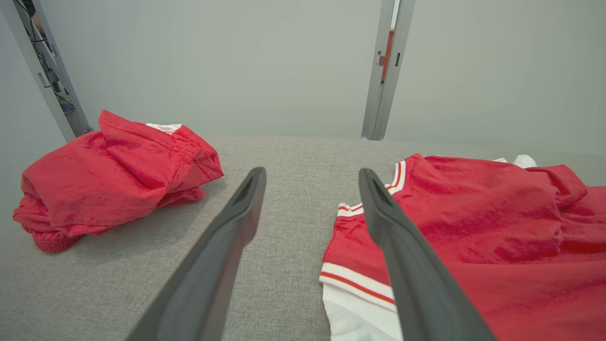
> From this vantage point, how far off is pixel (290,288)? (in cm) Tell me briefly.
I'd estimate 19 cm.
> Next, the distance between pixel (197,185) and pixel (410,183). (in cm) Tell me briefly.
27 cm
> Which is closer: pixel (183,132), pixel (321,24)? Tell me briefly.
Looks like pixel (183,132).
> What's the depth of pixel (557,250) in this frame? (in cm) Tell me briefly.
Pixel (557,250) sits about 20 cm away.
